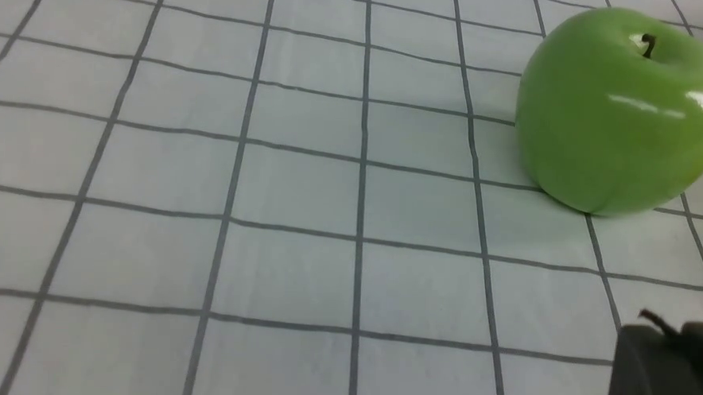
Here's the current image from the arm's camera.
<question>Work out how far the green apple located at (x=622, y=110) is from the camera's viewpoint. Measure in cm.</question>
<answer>24.9</answer>
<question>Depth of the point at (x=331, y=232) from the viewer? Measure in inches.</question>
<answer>10.3</answer>
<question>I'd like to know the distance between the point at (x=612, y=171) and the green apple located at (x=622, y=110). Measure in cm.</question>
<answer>2.4</answer>
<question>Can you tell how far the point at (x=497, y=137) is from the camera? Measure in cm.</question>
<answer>31.5</answer>
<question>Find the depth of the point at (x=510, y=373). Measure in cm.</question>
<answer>23.4</answer>
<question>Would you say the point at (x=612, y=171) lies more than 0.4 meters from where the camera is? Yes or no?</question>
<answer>no</answer>
